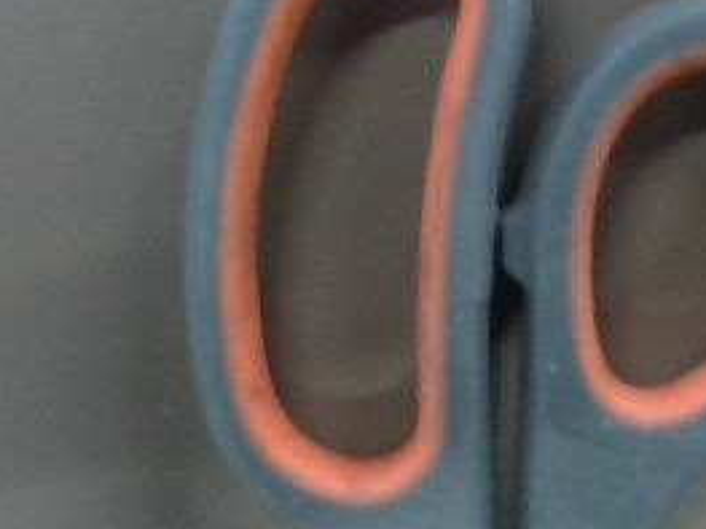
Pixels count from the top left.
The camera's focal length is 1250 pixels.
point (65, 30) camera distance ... 14.7 centimetres
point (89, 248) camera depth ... 14.9 centimetres
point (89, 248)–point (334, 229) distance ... 2.9 centimetres
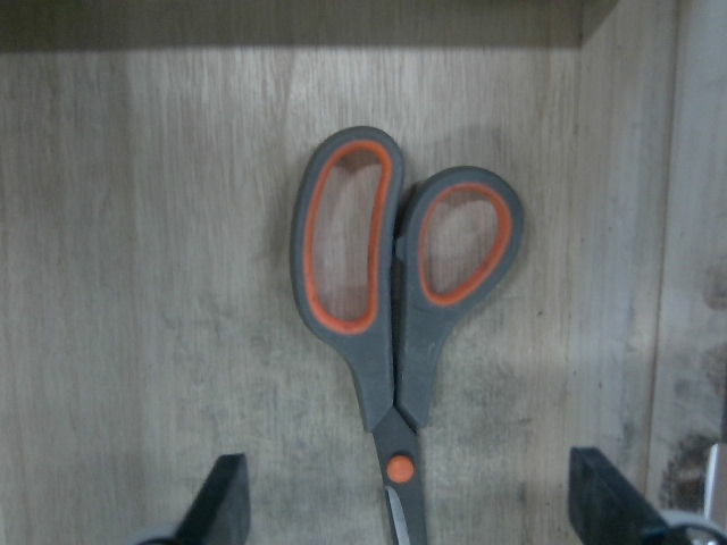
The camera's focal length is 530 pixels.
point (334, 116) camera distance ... 17.7 centimetres
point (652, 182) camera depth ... 15.6 centimetres
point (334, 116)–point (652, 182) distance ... 10.1 centimetres
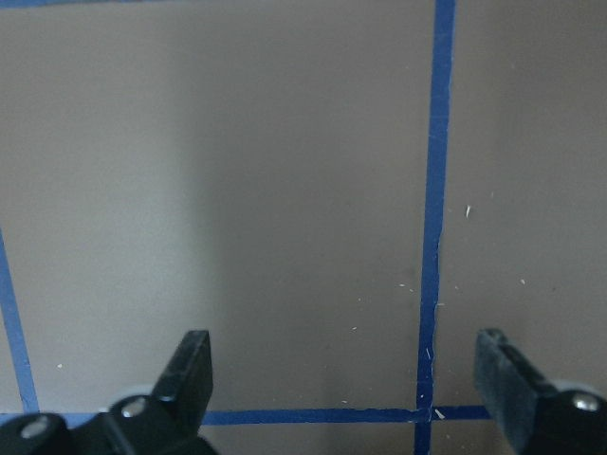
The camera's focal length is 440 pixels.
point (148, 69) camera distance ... 22.0 centimetres
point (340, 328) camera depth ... 25.3 centimetres
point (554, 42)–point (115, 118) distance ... 22.1 centimetres
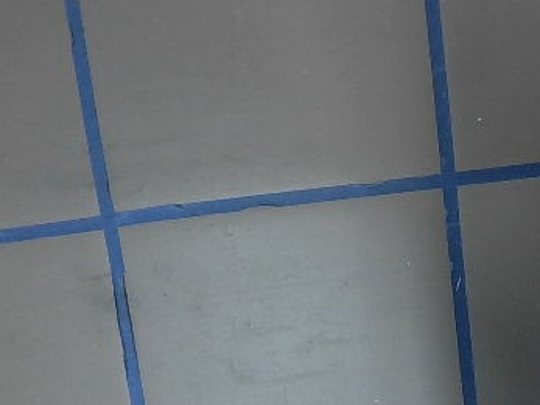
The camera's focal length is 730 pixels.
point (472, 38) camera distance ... 47.9 centimetres
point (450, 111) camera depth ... 48.5 centimetres
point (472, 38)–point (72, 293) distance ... 33.0 centimetres
